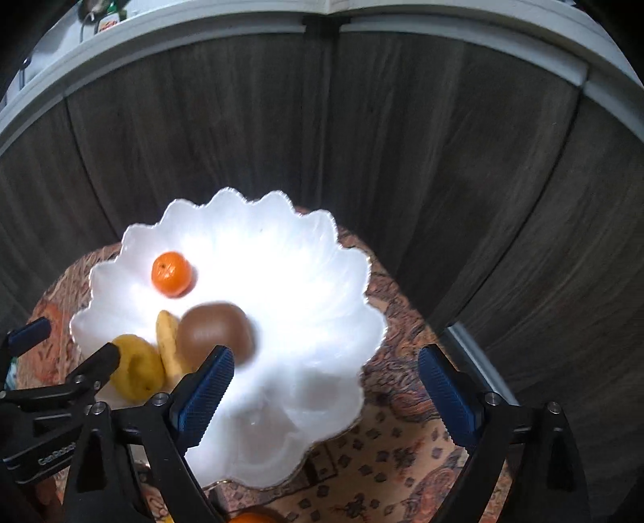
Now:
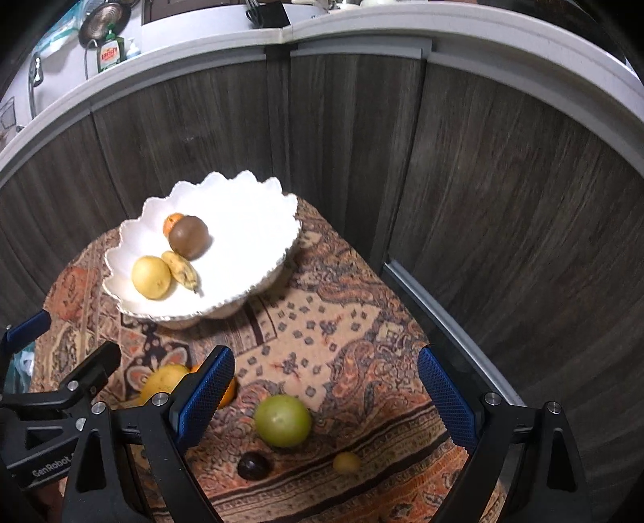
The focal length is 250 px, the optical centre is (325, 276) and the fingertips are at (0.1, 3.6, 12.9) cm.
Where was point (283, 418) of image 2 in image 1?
out of view
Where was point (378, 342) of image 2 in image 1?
[459, 467]
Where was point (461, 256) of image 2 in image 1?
[557, 354]
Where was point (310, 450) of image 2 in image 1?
out of view
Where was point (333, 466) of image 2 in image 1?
out of view
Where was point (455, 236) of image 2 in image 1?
[558, 331]
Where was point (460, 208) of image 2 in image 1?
[577, 303]
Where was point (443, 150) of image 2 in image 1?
[581, 225]
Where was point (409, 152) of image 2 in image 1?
[531, 209]
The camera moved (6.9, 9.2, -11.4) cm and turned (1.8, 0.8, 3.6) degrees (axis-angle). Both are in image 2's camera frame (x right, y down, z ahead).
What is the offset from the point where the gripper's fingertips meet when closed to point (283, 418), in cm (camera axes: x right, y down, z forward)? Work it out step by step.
Match in image 1: out of view, so can't triangulate
Depth by eye ~ 16.7 cm
Right of the camera ~ -3.2 cm
Down from the camera ~ 10.8 cm
From the fingertips = (right, down, depth) - fingertips = (-3.2, 10.8, 16.7) - (0.1, 3.6, 12.9) = (-3.3, 7.2, 3.8) cm
Is that point where the fingertips would close? no
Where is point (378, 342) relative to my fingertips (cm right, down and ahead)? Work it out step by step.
Match in image 1: (459, 467)
Lens distortion: too large to triangulate
Depth by eye ~ 25.4 cm
Right of the camera ~ 5.6 cm
Down from the camera ~ 7.0 cm
From the fingertips = (right, down, depth) - fingertips = (5.6, 7.0, 25.4) - (0.1, 3.6, 12.9) = (5.5, 3.4, 12.5) cm
Is that point where the fingertips would close? no
